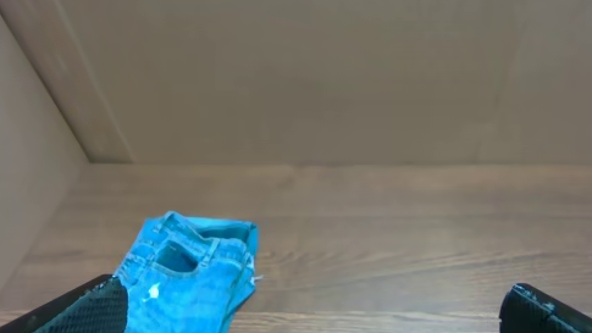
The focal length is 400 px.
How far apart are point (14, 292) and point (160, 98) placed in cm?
43.7

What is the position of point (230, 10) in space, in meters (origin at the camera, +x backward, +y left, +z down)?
(-0.696, 0.115, -0.275)

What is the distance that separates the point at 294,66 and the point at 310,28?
0.083 metres

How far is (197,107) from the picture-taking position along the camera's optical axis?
33.40 inches

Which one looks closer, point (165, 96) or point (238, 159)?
point (165, 96)

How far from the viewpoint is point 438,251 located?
741 mm

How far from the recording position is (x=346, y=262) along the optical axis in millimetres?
734

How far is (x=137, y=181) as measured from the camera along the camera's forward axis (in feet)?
3.031

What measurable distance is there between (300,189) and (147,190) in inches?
13.45

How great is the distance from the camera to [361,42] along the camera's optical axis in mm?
724

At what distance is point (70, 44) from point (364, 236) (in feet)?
2.200

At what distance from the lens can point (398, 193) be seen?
859 millimetres

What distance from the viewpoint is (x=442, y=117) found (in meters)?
0.834

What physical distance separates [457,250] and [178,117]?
631mm

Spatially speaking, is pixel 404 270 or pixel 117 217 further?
pixel 117 217

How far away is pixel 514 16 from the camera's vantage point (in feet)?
2.209

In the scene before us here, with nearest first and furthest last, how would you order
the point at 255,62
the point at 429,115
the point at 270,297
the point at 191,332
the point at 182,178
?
the point at 191,332 < the point at 270,297 < the point at 255,62 < the point at 429,115 < the point at 182,178

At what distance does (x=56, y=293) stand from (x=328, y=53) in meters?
0.651

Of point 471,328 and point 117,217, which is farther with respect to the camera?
point 117,217

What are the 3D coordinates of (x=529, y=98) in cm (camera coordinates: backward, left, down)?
(-78.7, -48.1, -14.1)

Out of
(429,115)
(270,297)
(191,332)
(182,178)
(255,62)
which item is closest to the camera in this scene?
(191,332)

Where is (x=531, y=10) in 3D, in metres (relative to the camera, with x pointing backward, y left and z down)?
(-0.665, -0.414, -0.275)

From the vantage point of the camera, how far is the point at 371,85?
31.00 inches
